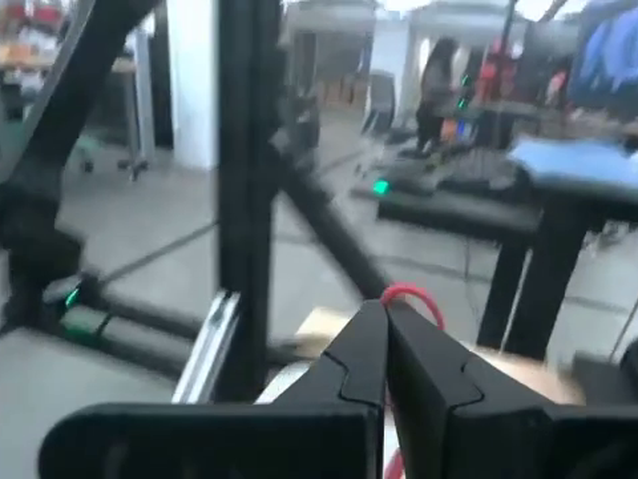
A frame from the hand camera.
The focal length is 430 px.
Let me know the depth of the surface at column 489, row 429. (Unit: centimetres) 4.6 centimetres.
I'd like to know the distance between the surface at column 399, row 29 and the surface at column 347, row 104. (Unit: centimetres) I'd say 73.6 centimetres.
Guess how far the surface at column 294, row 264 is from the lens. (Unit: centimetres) The surface at column 294, row 264 sits about 226.4 centimetres away.
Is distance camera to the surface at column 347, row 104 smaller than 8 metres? Yes.
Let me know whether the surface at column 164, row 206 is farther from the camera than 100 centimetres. Yes.
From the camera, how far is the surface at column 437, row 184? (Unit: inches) Depth: 31.9 inches.
